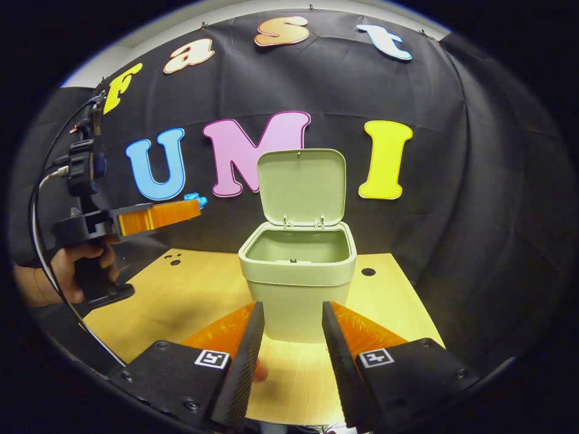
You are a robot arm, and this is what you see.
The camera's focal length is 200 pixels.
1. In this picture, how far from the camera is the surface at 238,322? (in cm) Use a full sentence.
The z-distance from the camera to the surface at 238,322 is 10.7 cm.
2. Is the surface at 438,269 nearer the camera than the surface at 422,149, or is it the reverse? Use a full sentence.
In the comparison between the surface at 438,269 and the surface at 422,149, the closer to the camera is the surface at 422,149.
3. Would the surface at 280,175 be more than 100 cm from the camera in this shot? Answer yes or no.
no
